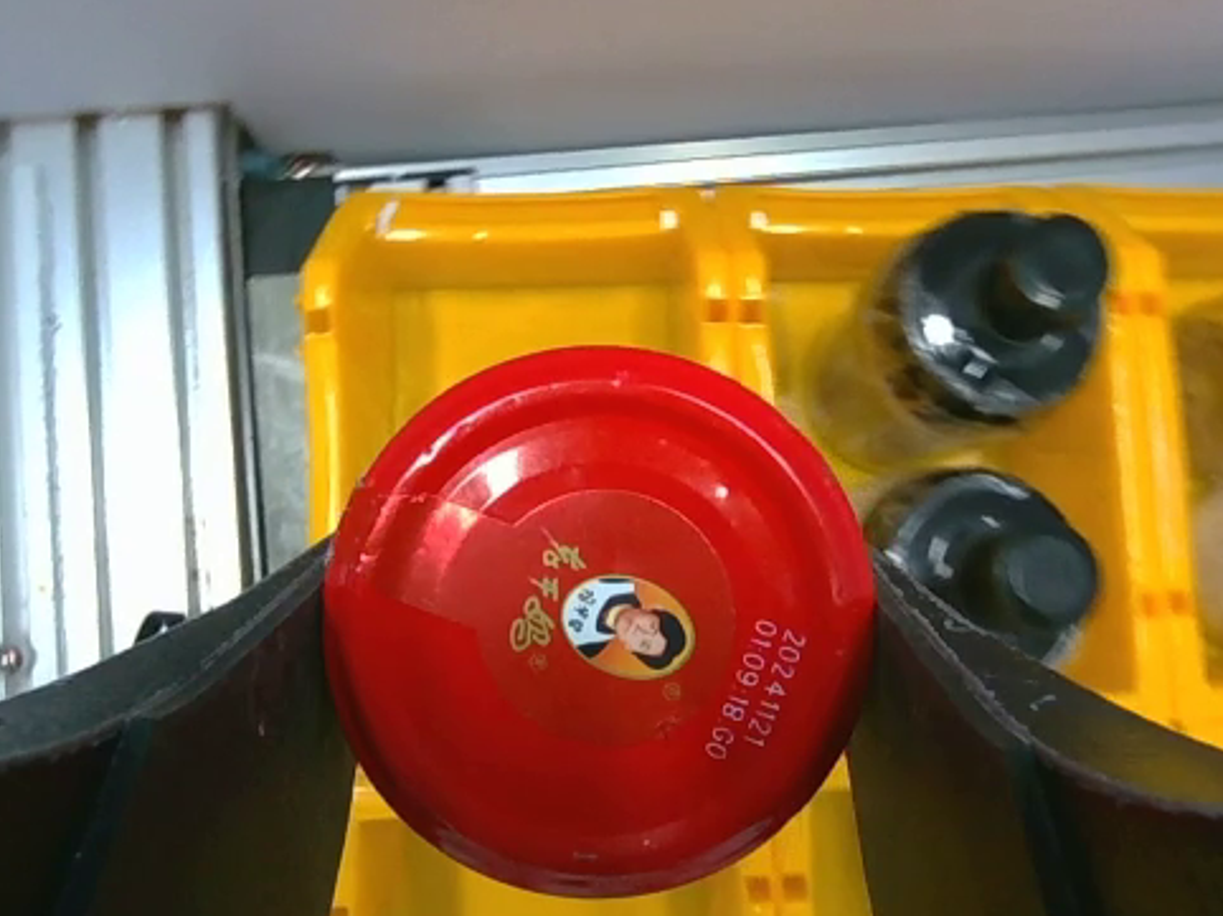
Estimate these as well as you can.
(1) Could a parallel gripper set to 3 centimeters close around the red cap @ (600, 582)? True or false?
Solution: False.
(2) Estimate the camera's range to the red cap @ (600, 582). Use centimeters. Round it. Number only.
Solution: 11
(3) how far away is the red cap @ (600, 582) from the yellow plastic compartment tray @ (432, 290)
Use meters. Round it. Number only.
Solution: 0.26
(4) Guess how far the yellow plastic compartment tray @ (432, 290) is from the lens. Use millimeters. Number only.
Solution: 352
